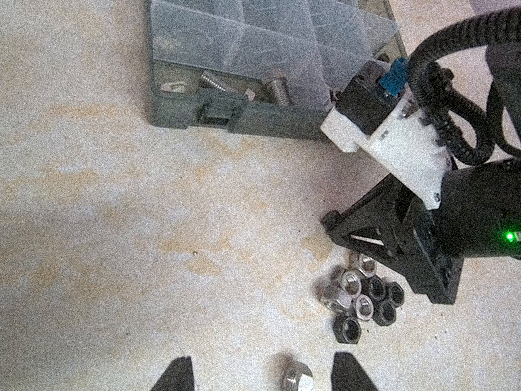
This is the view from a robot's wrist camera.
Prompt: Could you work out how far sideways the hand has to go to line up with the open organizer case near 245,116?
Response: 0.4 in left.

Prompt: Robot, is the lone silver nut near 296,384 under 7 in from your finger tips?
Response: Yes.

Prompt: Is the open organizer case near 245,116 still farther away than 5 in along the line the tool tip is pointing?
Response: Yes.

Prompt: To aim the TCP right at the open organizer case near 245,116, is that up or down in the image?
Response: Up.

